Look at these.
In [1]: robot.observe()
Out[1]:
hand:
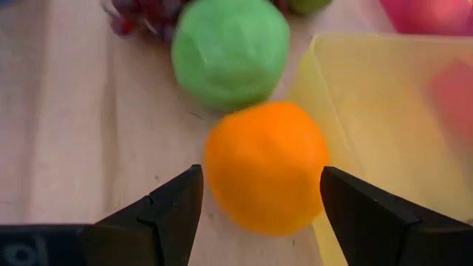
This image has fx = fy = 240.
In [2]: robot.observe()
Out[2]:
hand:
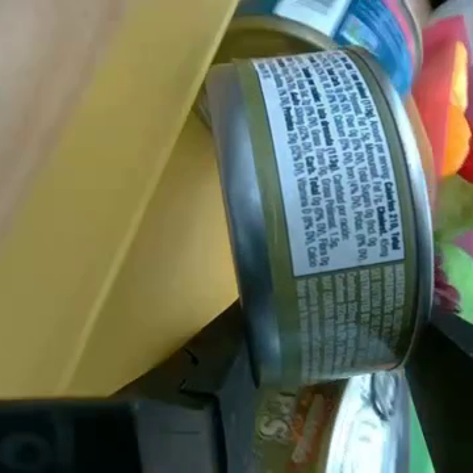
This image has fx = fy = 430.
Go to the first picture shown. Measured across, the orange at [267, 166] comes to 2.5 in.
